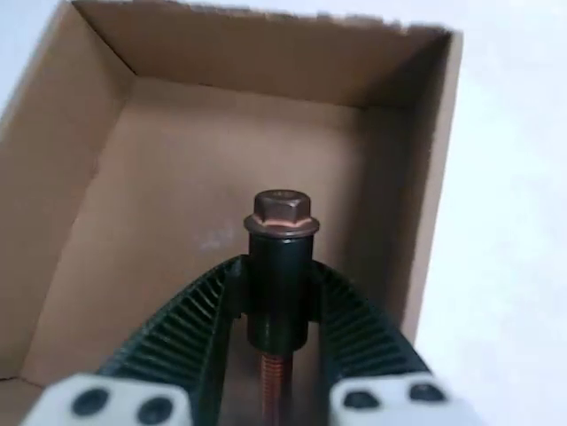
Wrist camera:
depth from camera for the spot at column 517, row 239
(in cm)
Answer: Depth: 15.6 centimetres.
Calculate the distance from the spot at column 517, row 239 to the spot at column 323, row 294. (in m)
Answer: Just about 0.088 metres.
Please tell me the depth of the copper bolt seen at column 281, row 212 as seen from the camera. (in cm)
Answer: Around 12.0 centimetres.
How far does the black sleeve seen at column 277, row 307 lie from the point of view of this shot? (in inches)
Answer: Close to 4.9 inches.
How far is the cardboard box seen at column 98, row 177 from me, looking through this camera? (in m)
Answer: Approximately 0.197 metres.
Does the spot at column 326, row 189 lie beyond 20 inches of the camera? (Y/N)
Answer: N
